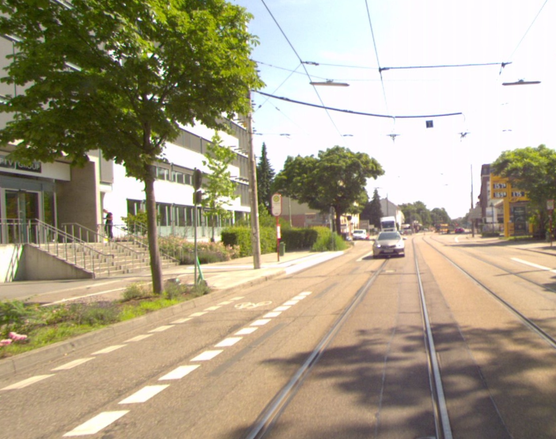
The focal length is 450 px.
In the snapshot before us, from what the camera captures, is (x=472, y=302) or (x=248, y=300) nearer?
(x=472, y=302)

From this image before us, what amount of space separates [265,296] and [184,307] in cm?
224

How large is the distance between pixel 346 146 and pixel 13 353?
37445 mm

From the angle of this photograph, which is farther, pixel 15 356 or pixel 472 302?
pixel 472 302

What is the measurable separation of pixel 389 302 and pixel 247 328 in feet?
9.86

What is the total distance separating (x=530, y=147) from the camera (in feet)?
116

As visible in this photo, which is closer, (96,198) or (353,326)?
(353,326)

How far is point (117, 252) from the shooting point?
75.6ft

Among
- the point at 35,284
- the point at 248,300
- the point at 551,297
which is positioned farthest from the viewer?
the point at 35,284

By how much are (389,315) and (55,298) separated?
1014 centimetres

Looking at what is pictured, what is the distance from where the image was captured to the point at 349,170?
37703mm

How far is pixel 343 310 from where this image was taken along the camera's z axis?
377 inches

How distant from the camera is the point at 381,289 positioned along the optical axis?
1201 centimetres

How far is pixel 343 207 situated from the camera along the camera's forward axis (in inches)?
1747

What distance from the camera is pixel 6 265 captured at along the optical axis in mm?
19072

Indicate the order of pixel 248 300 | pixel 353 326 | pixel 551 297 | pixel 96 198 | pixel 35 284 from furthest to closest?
pixel 96 198
pixel 35 284
pixel 248 300
pixel 551 297
pixel 353 326

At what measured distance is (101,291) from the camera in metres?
16.1

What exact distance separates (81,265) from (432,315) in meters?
15.2

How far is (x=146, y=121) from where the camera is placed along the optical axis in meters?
10.9

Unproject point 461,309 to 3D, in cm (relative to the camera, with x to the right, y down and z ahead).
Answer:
(363, 179, 832)

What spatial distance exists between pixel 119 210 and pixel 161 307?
72.8ft

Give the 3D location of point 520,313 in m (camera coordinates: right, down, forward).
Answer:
(4.46, 1.74, 7.46)

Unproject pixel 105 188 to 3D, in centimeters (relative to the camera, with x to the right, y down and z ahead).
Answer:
(-915, -172, 3052)
